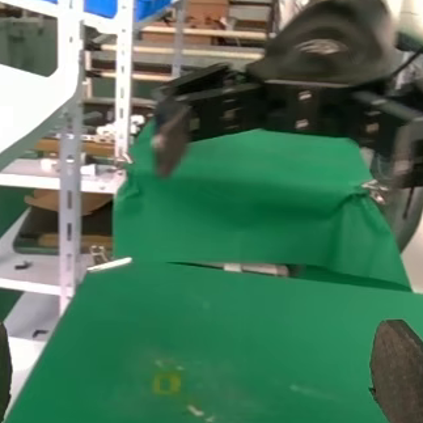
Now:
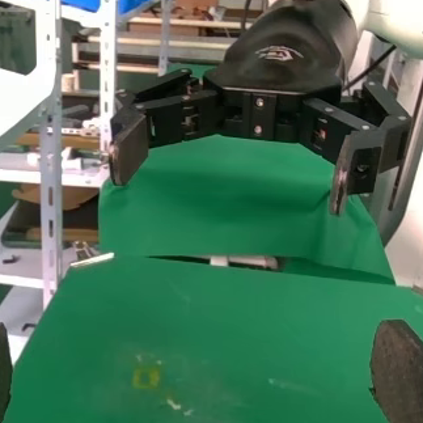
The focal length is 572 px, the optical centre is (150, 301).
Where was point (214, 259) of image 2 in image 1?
[228, 267]
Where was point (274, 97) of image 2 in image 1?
[319, 90]
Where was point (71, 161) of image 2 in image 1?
[86, 167]
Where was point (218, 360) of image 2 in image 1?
[238, 366]
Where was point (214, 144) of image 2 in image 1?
[229, 150]
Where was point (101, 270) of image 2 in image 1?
[119, 275]
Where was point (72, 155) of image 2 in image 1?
[87, 161]
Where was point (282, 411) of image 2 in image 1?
[305, 419]
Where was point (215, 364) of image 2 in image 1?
[236, 370]
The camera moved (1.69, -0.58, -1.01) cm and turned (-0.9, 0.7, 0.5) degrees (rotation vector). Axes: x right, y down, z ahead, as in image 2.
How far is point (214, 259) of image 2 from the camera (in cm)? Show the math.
In image 1: (228, 267)
Lens distortion: small
Corrected for the turn = (228, 267) rotated by (0.9, -0.7, -0.5) degrees = (221, 257)
Parallax in x = 221 - 214 = 7 px, too small to triangulate
Estimated depth: about 147.9 cm
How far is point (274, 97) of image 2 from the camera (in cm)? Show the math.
In image 1: (319, 90)
Lens distortion: small
Corrected for the turn = (319, 90) rotated by (0.9, -0.7, -0.5) degrees = (311, 79)
Parallax in x = 311 - 274 = 37 px
Pixels from centre = 311 - 150 = 161 px
Depth = (focal length * move right - pixels from centre * move ahead) / parallax = (572 * 1.69 - 161 * (-1.01)) / 37 = (966.68 - (-162.61)) / 37 = 1129.29 / 37 = 30.5 cm
